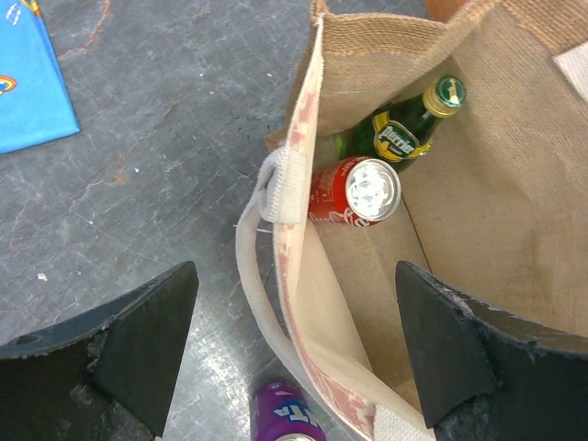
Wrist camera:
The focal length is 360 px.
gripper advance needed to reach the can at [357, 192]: 0.134 m
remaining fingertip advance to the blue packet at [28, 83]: 0.268 m
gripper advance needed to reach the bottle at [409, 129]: 0.168 m
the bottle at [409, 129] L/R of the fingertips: Right
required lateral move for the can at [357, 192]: Right
